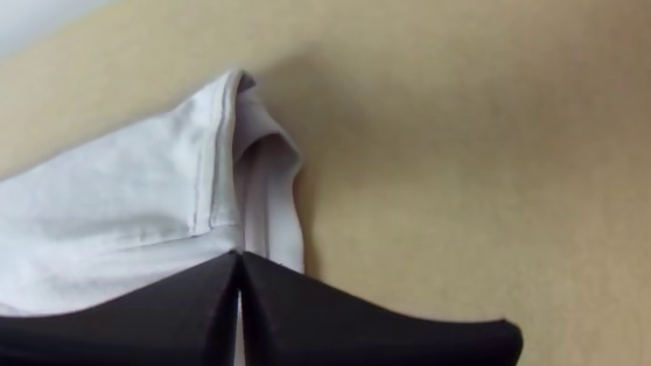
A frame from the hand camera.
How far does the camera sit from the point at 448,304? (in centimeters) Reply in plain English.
Approximately 15.5 centimetres.
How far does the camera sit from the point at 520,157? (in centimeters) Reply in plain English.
Approximately 17.2 centimetres.
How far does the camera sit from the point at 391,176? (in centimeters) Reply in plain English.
Approximately 17.9 centimetres.
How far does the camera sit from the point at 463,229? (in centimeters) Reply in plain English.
Approximately 16.5 centimetres.
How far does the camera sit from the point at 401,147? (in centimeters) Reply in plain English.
Approximately 18.3 centimetres.
